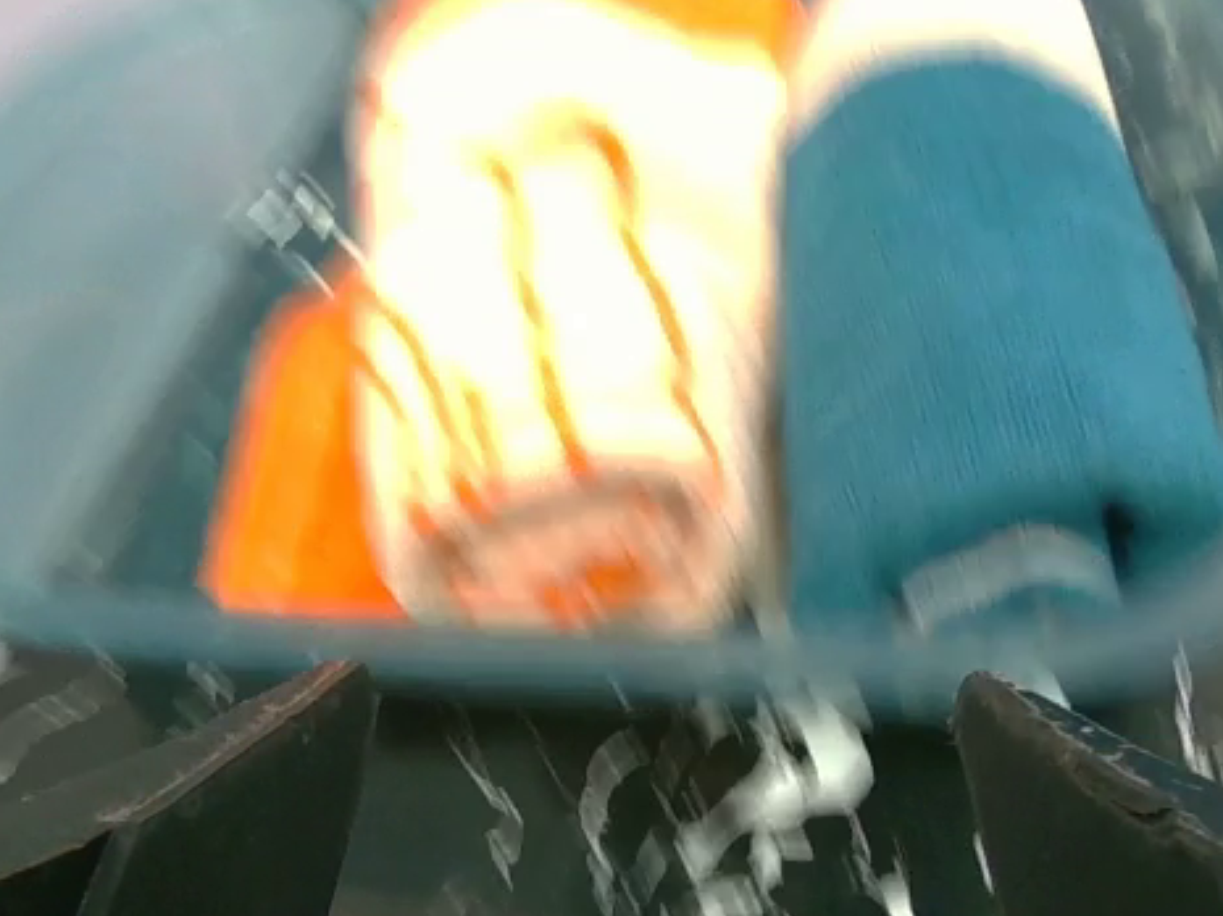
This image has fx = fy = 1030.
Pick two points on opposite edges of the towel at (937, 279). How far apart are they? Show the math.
Physical span: about 7.6 cm
Opposite edges: (783, 287), (1172, 269)
Apparent span = sqrt((1172 - 783)^2 + (287 - 269)^2) = 389 px
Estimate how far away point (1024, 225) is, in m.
0.20
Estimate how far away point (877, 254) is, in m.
0.20
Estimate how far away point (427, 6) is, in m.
0.24
